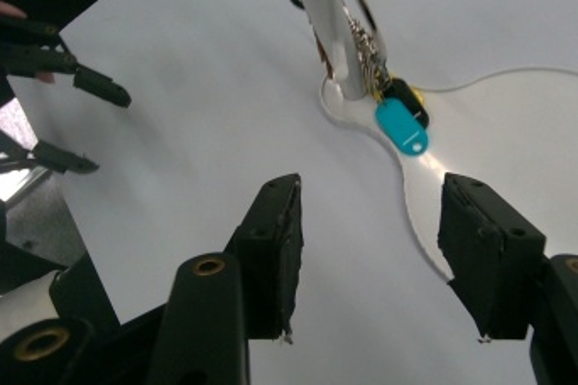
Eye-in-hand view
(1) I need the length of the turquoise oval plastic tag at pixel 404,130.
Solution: 4.8cm or so.
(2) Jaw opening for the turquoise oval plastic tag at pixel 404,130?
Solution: About 2.3cm across.
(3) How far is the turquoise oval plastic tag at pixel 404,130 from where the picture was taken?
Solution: Approximately 26.5cm.
